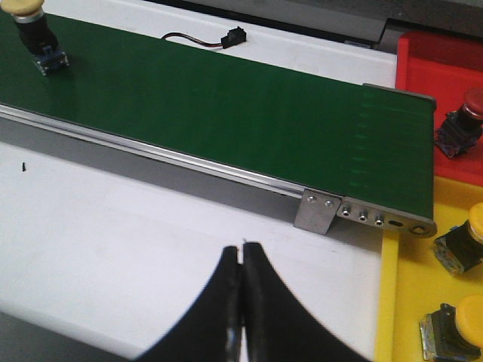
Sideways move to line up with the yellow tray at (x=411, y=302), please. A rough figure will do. right 6 in
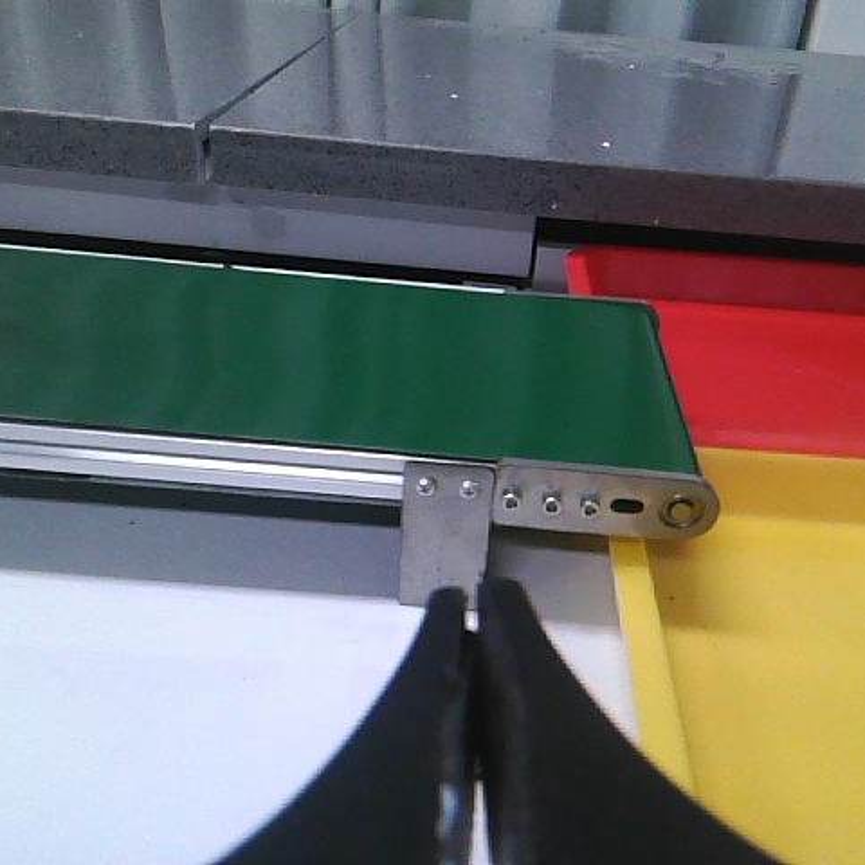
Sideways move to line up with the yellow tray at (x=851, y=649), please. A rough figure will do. right 6 in
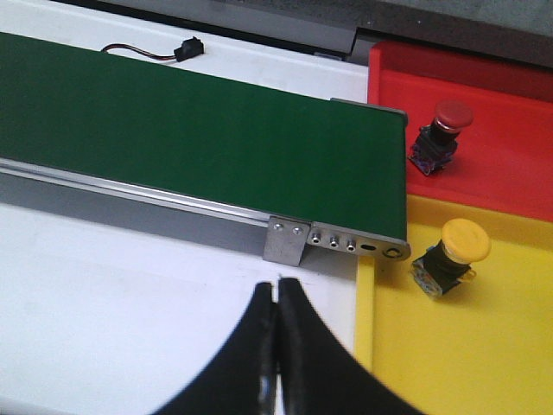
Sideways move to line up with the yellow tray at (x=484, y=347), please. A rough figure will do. right 7 in
